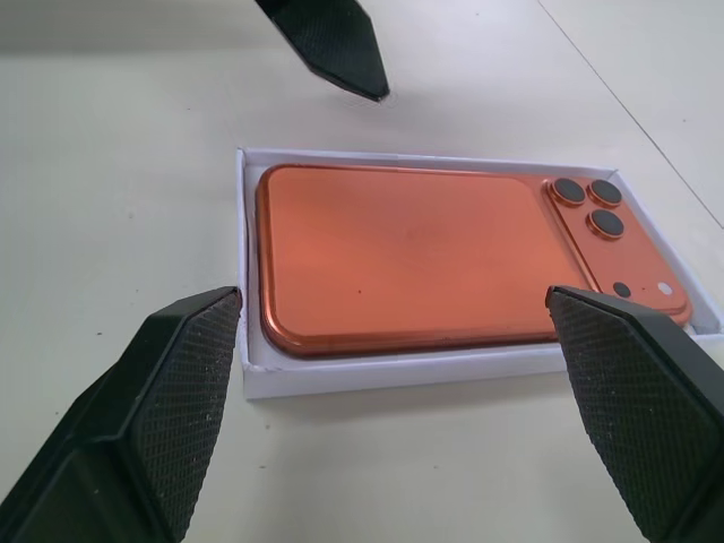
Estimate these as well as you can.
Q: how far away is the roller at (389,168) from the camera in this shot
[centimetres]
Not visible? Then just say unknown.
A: unknown
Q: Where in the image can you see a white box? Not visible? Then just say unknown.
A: (372,371)
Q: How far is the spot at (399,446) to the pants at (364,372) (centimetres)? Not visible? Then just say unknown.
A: unknown
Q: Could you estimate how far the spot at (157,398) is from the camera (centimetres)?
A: 6.2 centimeters
